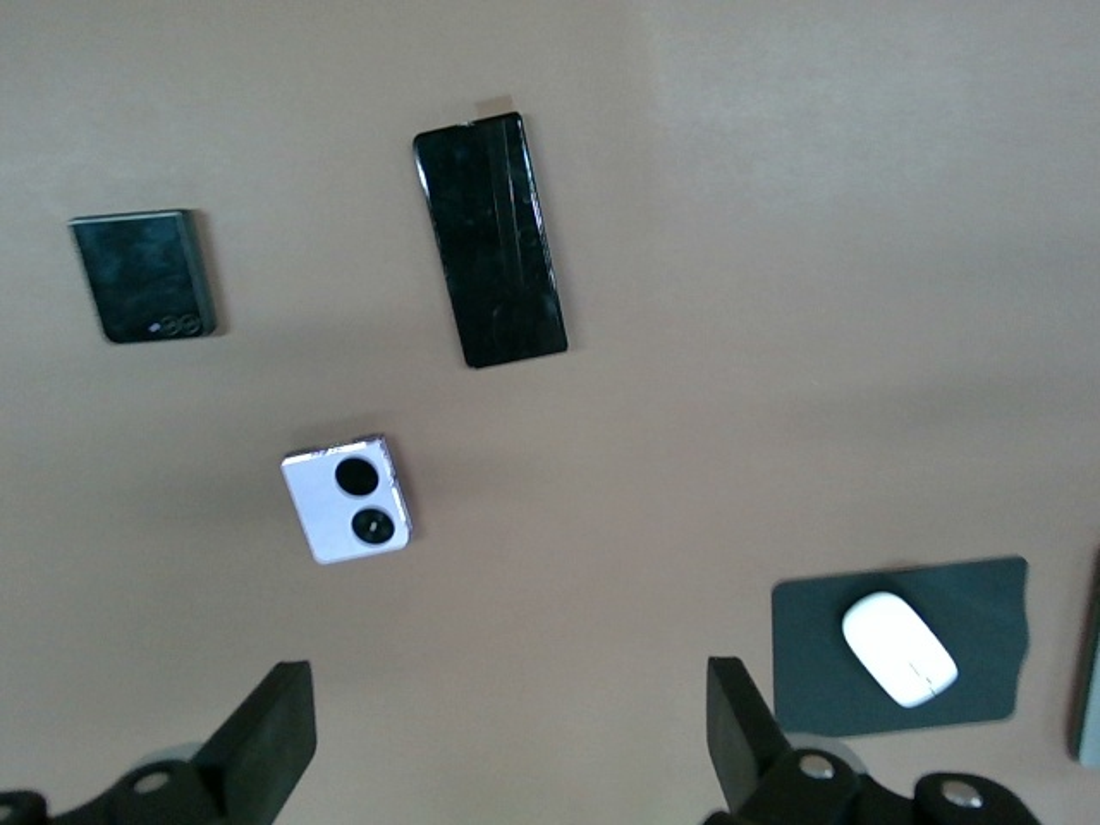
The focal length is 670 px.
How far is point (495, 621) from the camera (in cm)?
53.1
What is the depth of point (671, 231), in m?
0.447
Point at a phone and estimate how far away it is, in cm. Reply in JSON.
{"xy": [475, 164], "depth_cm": 42.2}
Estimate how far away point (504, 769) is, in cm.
57.5
